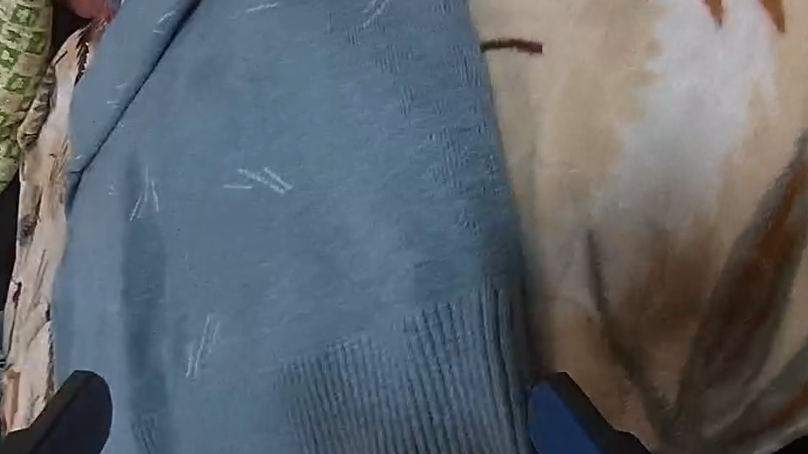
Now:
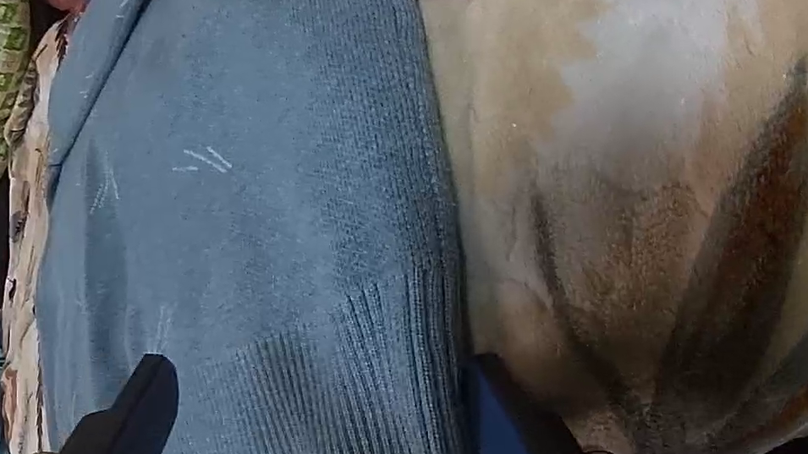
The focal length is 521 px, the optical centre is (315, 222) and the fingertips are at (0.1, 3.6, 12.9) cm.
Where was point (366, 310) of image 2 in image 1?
[439, 323]
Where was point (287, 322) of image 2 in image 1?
[352, 333]
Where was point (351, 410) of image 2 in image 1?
[418, 412]
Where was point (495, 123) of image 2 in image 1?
[558, 167]
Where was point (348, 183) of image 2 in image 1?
[427, 210]
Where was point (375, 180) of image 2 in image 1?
[454, 209]
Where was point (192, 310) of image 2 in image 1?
[247, 319]
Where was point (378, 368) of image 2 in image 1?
[448, 374]
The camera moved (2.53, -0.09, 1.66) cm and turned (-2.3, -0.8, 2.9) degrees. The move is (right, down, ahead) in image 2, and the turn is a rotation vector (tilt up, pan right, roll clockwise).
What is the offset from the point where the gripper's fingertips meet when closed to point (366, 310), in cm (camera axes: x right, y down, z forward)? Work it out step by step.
Match in image 1: (439, 323)
Lens distortion: small
Without the rotation = (439, 323) rotated by (2.3, 0.8, -2.9) degrees = (450, 295)
Parallax in x = 450 - 366 = 84 px
Pixels from centre = 450 - 315 = 135 px
Depth = (focal length · move right - pixels from centre · move ahead) / parallax = (521 · 2.53 - 135 · 1.66) / 84 = (1318.13 - 224.1) / 84 = 1094.03 / 84 = 13.0 cm
Right of the camera = (x - centre x) · depth / focal length = (366 - 315) · 13.0 / 521 = 1.3 cm
Down from the camera = (y - centre y) · depth / focal length = (310 - 222) · 13.0 / 521 = 2.2 cm
Offset = (right, down, depth) - fingertips = (1.3, 2.2, 13.0) - (0.1, 3.6, 12.9) = (1.2, -1.4, 0.1) cm
Is that point where the fingertips would close? maybe
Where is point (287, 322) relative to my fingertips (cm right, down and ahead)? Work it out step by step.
Match in image 1: (352, 333)
Lens distortion: small
Without the rotation = (352, 333) rotated by (2.3, 0.8, -2.9) degrees = (364, 309)
Parallax in x = 364 - 287 = 77 px
Pixels from centre = 364 - 315 = 49 px
Depth = (focal length · move right - pixels from centre · move ahead) / parallax = (521 · 2.53 - 49 · 1.66) / 77 = (1318.13 - 81.34) / 77 = 1236.79 / 77 = 16.1 cm
Right of the camera = (x - centre x) · depth / focal length = (287 - 315) · 16.1 / 521 = -0.9 cm
Down from the camera = (y - centre y) · depth / focal length = (322 - 222) · 16.1 / 521 = 3.1 cm
Offset = (right, down, depth) - fingertips = (-0.9, 3.1, 16.1) - (0.1, 3.6, 12.9) = (-1.0, -0.5, 3.2) cm
Is that point where the fingertips would close? no
